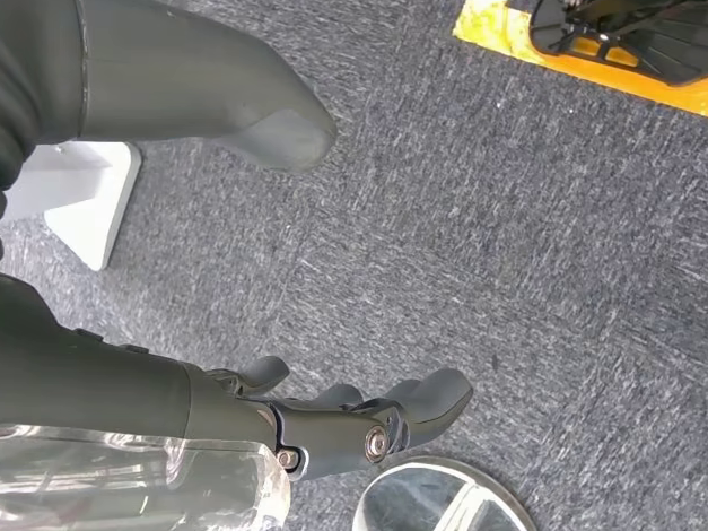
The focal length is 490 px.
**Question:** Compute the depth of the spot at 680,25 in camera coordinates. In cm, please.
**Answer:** 61 cm

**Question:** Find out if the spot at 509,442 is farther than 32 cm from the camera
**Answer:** Yes

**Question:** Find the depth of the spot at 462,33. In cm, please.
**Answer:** 76 cm

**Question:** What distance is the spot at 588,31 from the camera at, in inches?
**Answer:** 25 in

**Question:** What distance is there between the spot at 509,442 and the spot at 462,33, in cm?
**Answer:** 64 cm

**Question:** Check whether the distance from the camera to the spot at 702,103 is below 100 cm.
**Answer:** Yes

